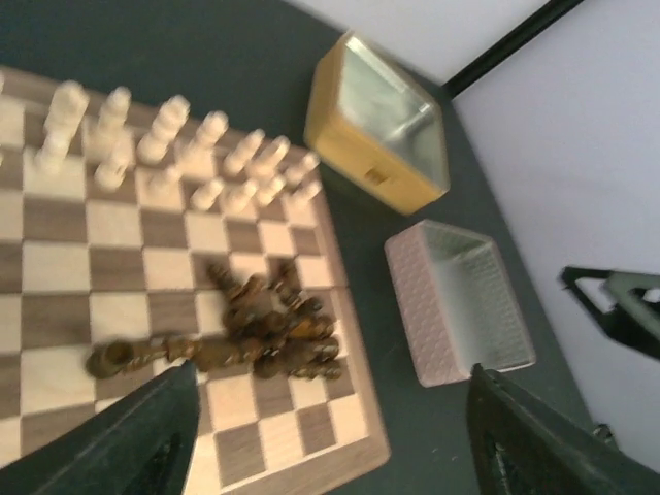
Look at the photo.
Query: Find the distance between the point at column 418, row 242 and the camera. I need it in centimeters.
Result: Around 43.8 centimeters.
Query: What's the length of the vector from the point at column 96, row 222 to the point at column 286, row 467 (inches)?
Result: Around 7.6 inches.
